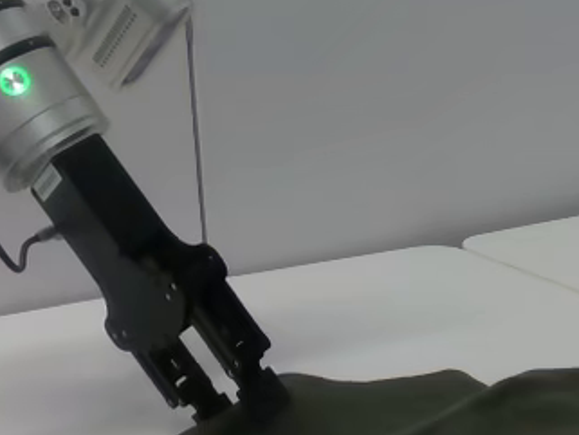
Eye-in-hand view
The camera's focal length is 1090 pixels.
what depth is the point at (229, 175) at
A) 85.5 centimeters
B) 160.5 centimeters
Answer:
A)
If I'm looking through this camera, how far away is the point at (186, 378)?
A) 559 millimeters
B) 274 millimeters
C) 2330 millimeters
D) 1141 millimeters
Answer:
A)
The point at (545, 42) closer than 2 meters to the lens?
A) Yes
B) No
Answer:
A)
